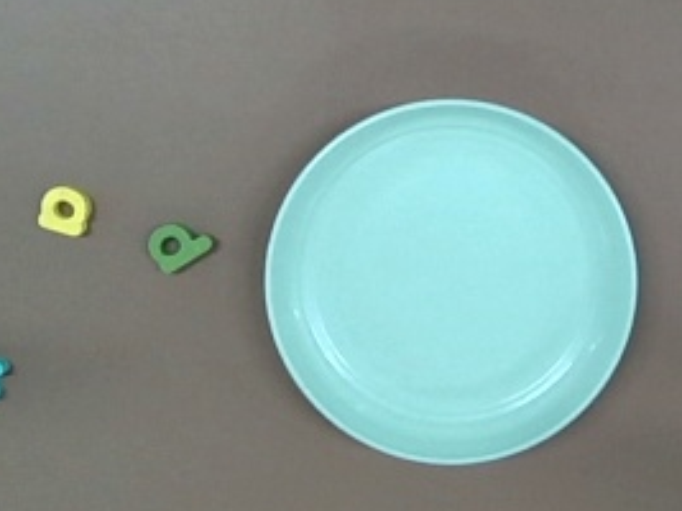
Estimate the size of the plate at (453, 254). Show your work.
Real span ~ 20.0 cm
Edges: (266, 282), (637, 282)
Apparent span = 637 - 266 = 371 px
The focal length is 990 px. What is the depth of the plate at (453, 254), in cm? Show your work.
Distance = focal length * real span / apparent span = 990 * 20.0 / 371 = 53.4 cm
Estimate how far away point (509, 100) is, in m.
0.542
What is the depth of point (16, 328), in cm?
55.4
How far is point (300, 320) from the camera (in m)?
0.547
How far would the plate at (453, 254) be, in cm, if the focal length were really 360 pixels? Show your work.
Distance = focal length * real span / apparent span = 360 * 20.0 / 371 = 19.4 cm
